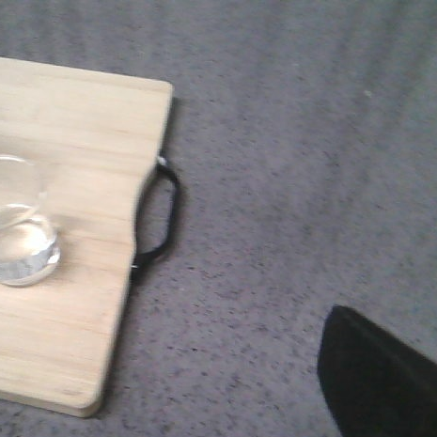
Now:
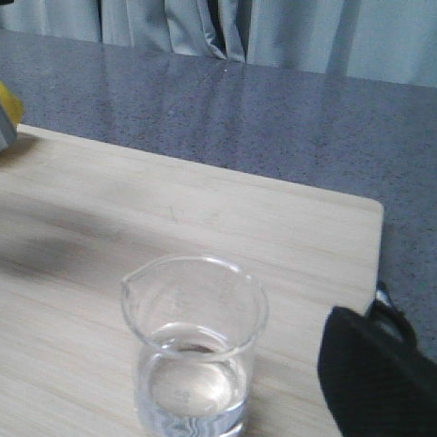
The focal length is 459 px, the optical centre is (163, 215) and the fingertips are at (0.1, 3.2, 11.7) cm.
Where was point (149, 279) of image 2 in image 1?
out of view
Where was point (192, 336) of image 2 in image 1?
[9, 212]
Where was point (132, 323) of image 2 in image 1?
out of view
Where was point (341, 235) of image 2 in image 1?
[137, 116]
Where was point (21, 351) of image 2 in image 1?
out of view
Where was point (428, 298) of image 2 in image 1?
[199, 156]
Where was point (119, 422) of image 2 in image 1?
out of view
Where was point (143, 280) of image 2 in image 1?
out of view
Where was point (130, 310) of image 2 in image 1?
out of view
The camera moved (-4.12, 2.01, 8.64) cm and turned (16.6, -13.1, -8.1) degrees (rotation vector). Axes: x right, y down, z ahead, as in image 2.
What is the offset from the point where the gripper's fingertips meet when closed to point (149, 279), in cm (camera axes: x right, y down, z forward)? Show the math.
Match in image 1: out of view, so can't triangulate
Estimated depth ≈ 17.4 cm
Right of the camera = (x − centre x) × depth / focal length = (149 − 163) × 17.4 / 459 = -0.5 cm
Down from the camera = (y − centre y) × depth / focal length = (279 − 215) × 17.4 / 459 = 2.4 cm
Offset = (right, down, depth) − fingertips = (-0.5, 2.4, 17.4) − (0.1, 3.2, 11.7) = (-0.6, -0.8, 5.7) cm
Is that point where the fingertips would close? no
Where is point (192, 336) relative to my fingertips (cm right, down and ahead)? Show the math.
Match in image 1: (9, 212)
Lens distortion: small
Without the rotation = (9, 212) rotated by (-16.6, 13.1, 8.1) degrees = (109, 331)
Shift in x = 109 − 192 = -83 px
Pixels from centre = 109 − 163 = -54 px
Depth = (focal length × move right − pixels from centre × move ahead) / shift = (459 × (-4.12) − (-54) × 8.64) / (-83) = (-1891.08 − (-466.56)) / (-83) = -1424.52 / (-83) = 17.2 cm
Right of the camera = (x − centre x) × depth / focal length = (192 − 163) × 17.2 / 459 = 1.1 cm
Down from the camera = (y − centre y) × depth / focal length = (336 − 215) × 17.2 / 459 = 4.5 cm
Offset = (right, down, depth) − fingertips = (1.1, 4.5, 17.2) − (0.1, 3.2, 11.7) = (1.0, 1.3, 5.5) cm
Is that point where the fingertips would close? no
